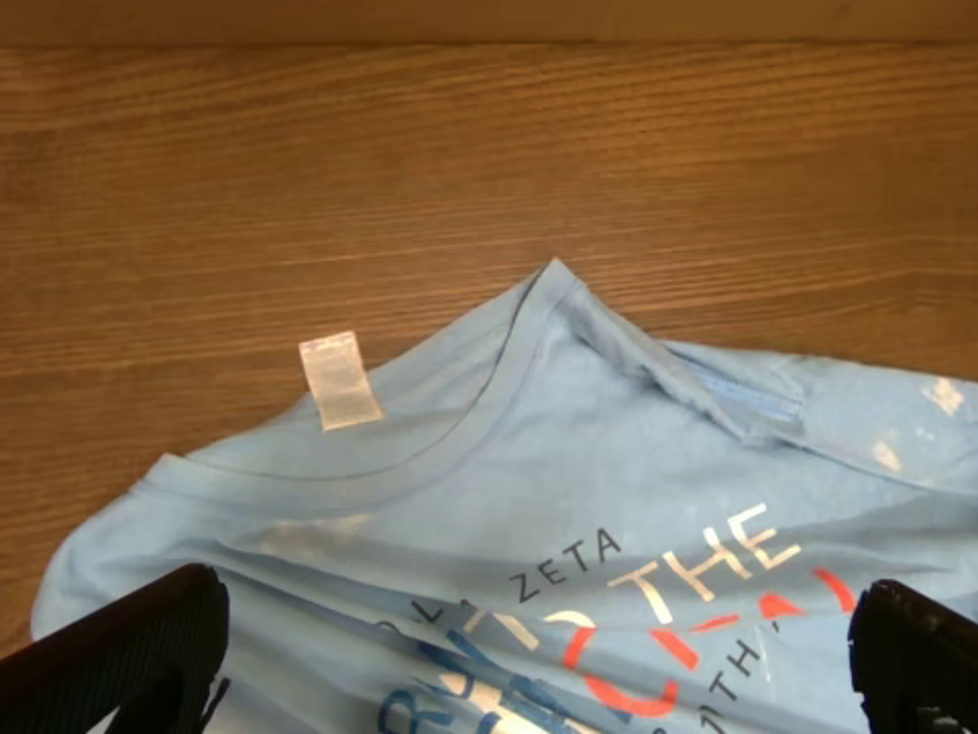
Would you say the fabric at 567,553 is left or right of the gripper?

right

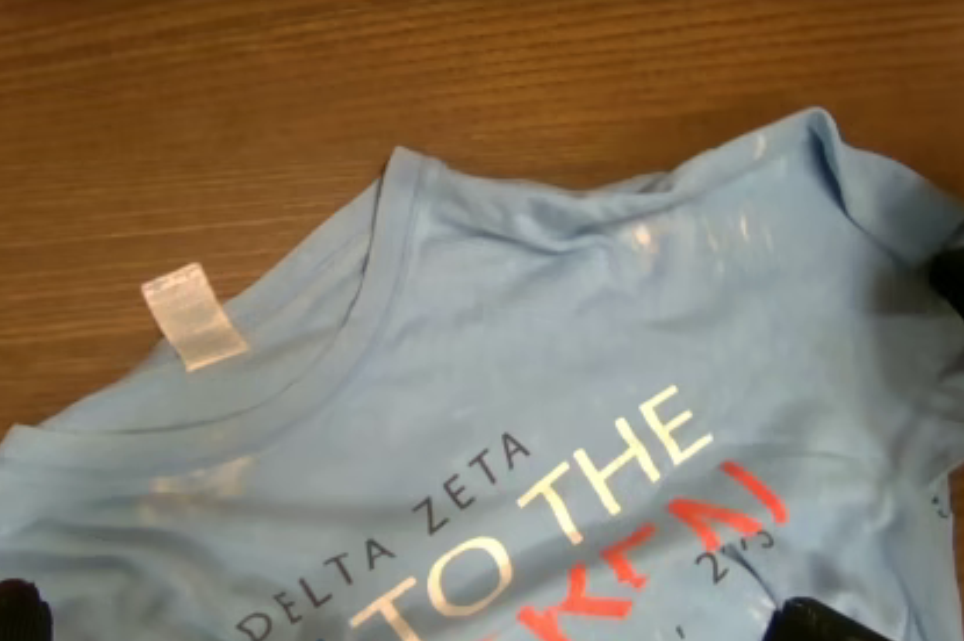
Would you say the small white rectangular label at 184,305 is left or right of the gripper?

left

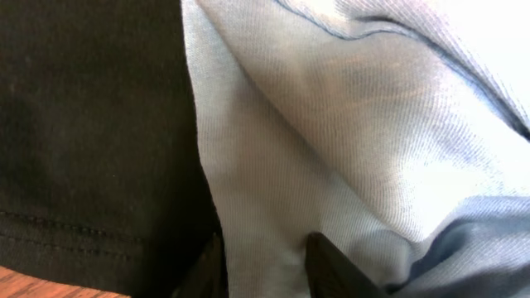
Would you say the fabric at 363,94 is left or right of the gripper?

right

